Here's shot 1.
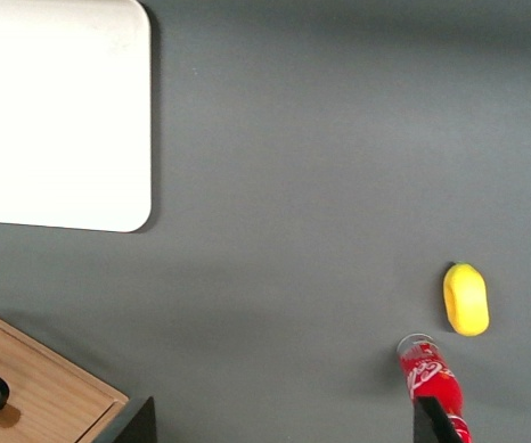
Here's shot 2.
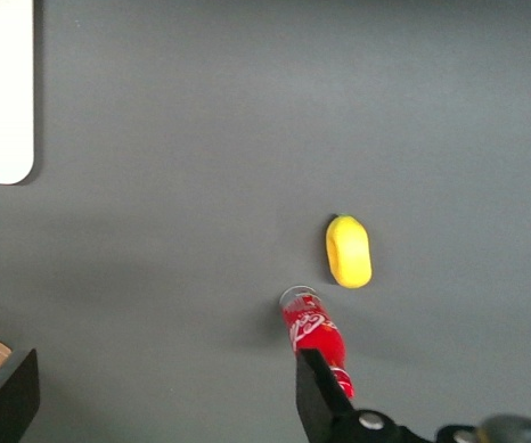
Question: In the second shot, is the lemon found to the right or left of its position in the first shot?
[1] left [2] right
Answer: [1] left

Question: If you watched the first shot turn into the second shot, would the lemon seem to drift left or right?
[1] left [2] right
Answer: [1] left

